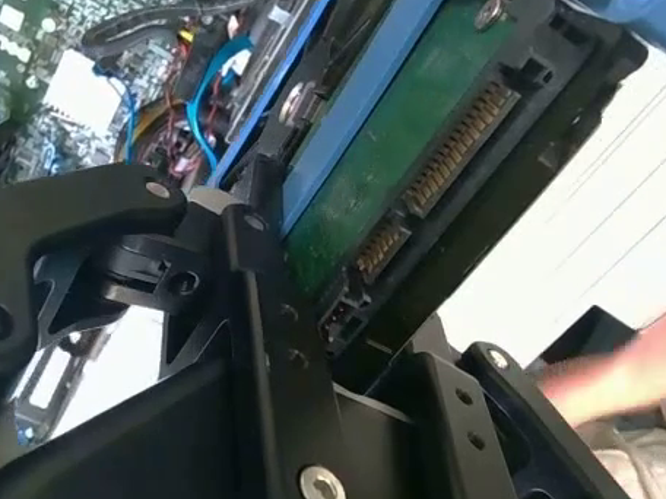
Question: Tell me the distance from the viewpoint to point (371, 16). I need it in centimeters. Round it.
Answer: Looks like 15 centimeters.

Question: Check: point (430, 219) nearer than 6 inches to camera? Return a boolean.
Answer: True

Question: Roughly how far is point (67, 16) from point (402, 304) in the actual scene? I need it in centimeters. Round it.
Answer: About 34 centimeters.

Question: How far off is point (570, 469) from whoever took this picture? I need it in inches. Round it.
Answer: It's about 4 inches away.

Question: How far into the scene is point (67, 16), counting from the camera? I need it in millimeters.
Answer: I'd say 350 millimeters.

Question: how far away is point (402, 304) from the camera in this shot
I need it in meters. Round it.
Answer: Estimated at 0.11 meters.

